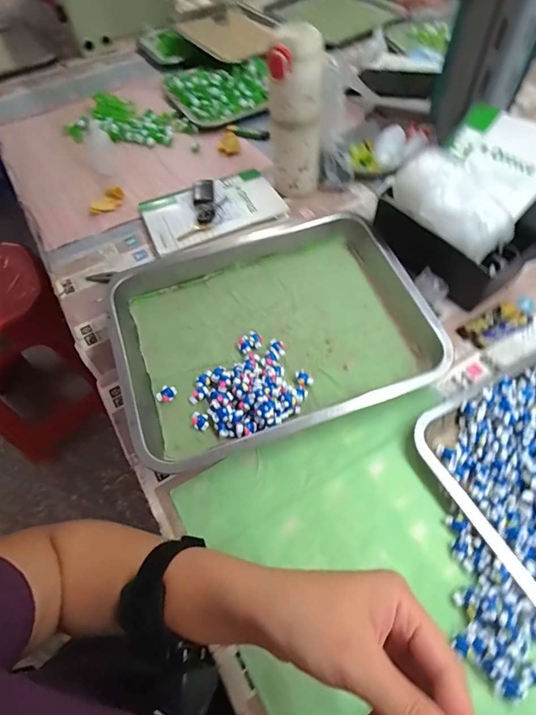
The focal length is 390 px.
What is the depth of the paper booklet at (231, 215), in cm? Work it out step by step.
Edges: (148, 234), (276, 191)
Actual size ≈ 20.5 cm
Size in the image = √((276 − 148)² + (234 − 191)²) = 135 px
Depth = focal length × actual size / size in the image = 390 × 20.5 / 135 = 59.2 cm
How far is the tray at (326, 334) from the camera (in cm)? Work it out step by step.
Edges: (123, 406), (423, 296)
Actual size ≈ 38.6 cm
Size in the image = √((423 − 123)² + (406 − 296)²) = 320 px
Depth = focal length × actual size / size in the image = 390 × 38.6 / 320 = 47.0 cm
